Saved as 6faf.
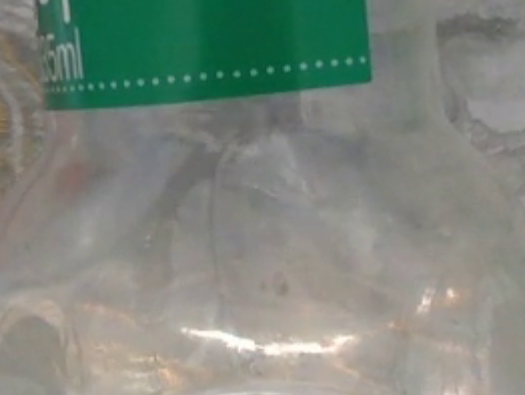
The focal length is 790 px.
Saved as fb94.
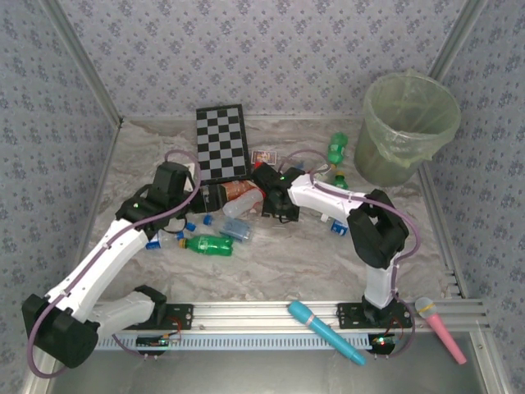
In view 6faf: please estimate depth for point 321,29 About 6.9 cm from the camera.
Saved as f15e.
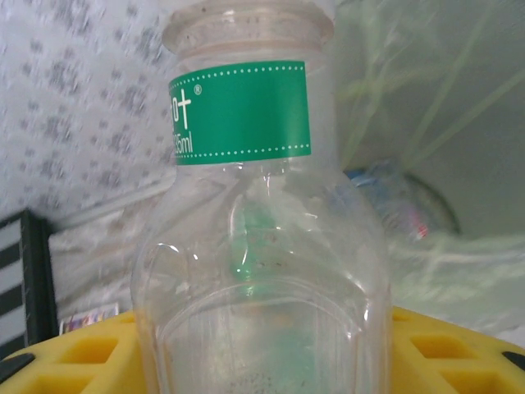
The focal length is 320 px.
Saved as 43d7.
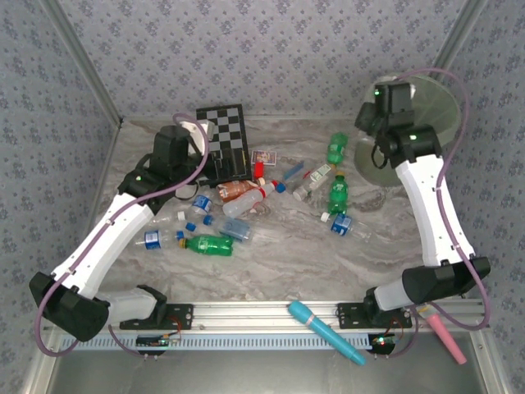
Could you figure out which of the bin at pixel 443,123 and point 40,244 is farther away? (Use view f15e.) My answer is point 40,244.
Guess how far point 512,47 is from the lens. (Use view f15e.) Approximately 27.7 cm.
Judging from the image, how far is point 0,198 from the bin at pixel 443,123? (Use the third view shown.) They're about 66.6 cm apart.
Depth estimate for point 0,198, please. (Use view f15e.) About 52.0 cm from the camera.
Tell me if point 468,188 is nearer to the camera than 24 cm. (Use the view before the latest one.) No.
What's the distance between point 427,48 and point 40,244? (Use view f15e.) They're about 62.8 cm apart.
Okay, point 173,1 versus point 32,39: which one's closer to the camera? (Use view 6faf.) Point 173,1, I think.
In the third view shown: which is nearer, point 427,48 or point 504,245 Point 427,48 is closer.
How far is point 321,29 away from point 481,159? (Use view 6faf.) Approximately 7.0 cm.
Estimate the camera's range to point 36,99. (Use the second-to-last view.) Roughly 41.0 cm from the viewpoint.
